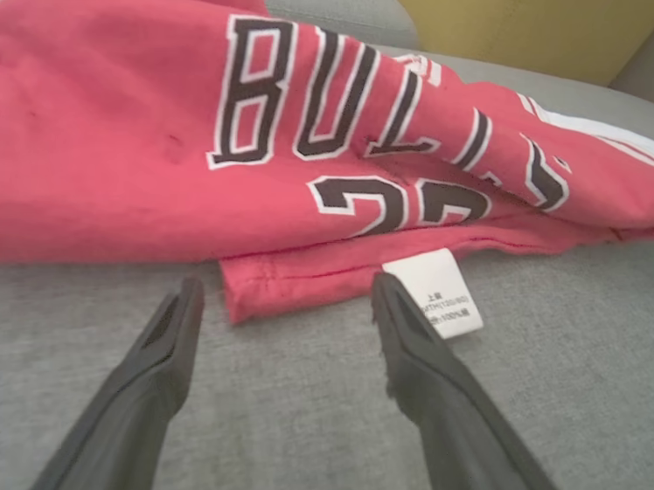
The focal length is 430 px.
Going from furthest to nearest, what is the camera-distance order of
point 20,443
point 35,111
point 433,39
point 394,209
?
point 433,39, point 394,209, point 35,111, point 20,443

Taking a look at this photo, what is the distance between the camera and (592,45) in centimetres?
63.0

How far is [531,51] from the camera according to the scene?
1.982 feet

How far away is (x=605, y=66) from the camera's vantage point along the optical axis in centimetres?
68.0

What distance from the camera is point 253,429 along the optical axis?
11.5cm

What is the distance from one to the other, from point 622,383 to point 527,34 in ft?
1.783

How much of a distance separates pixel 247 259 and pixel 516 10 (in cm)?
58.8

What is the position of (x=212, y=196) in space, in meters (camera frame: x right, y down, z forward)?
(-0.036, -0.015, 0.134)

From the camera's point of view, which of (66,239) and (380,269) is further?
(380,269)

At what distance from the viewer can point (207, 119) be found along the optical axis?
0.506 feet

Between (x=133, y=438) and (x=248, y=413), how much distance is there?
57 mm

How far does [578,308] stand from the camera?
0.201m

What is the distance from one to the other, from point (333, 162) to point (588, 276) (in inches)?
5.56

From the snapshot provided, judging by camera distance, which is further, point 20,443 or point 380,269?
point 380,269

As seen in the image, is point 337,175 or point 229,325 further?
point 337,175

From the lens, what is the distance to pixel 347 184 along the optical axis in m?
0.162

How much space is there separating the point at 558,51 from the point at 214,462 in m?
0.695

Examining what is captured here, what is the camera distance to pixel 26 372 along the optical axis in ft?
0.340

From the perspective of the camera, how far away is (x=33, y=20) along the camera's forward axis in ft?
0.428

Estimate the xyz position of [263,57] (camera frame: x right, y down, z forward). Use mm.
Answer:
(-23, -67, 153)

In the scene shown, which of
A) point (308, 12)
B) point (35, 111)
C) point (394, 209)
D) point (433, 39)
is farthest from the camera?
point (433, 39)

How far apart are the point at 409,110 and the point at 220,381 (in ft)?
0.411

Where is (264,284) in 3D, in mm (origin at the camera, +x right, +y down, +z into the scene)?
(-20, 13, 135)
